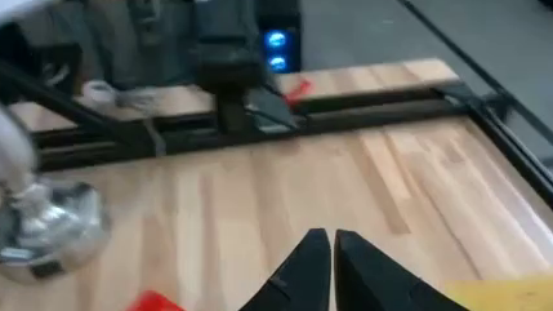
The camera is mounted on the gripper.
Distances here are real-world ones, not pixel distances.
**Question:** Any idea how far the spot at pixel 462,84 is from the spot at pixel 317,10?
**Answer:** Close to 2.80 m.

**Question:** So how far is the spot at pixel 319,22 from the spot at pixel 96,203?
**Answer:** My estimate is 2.88 m.

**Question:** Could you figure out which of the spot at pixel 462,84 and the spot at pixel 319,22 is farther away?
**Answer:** It would be the spot at pixel 319,22.

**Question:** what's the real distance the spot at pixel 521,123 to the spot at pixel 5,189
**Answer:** Around 2.35 m.

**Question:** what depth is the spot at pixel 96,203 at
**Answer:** 0.49 m or so.

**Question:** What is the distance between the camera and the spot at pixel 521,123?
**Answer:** Roughly 2.16 m.

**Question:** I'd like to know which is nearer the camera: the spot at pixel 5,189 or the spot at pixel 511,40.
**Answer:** The spot at pixel 5,189, I think.

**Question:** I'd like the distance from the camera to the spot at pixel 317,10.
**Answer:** Looks like 3.30 m.

